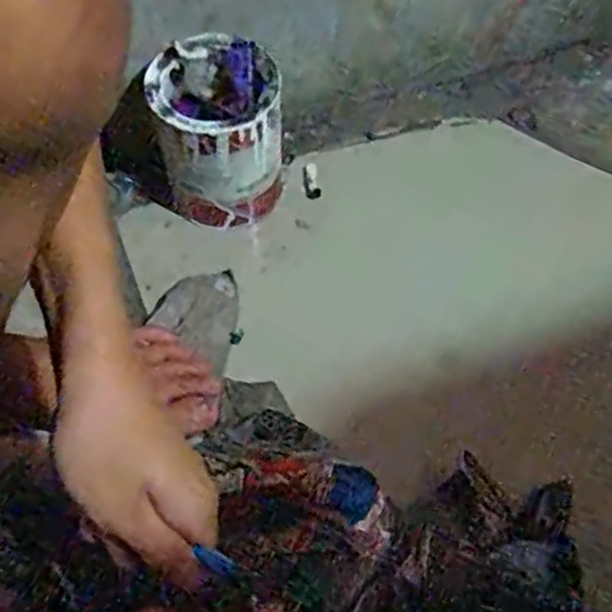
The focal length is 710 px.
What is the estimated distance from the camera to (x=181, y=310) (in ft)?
1.988

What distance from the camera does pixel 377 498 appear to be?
0.507 meters

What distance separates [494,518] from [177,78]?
1.431 ft

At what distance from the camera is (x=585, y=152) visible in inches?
29.78

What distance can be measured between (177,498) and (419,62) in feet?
1.770

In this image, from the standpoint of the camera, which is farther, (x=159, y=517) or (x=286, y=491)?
(x=286, y=491)

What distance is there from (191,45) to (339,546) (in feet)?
1.370

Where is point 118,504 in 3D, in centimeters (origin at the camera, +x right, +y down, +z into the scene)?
(-8.7, 9.2, 32.8)

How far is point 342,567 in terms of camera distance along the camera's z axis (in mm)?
497

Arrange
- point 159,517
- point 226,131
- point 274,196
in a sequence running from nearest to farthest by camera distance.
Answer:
1. point 159,517
2. point 226,131
3. point 274,196

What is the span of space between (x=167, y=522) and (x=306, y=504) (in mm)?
188

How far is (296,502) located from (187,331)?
0.580ft

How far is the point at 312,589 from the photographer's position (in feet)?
1.617

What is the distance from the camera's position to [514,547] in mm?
490

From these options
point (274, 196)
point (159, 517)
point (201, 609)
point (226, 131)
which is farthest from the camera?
point (274, 196)

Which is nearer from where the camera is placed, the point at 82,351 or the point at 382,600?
the point at 82,351

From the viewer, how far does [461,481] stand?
52.8 centimetres

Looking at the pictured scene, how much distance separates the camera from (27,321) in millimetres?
582

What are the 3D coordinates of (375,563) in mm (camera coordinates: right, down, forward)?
(49, 179, 496)

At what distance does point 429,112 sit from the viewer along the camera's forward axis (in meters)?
0.756

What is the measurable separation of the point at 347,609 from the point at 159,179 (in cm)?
38.3

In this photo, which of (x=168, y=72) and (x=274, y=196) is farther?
(x=274, y=196)

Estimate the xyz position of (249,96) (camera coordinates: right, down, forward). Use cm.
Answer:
(-4.6, -17.1, 57.5)
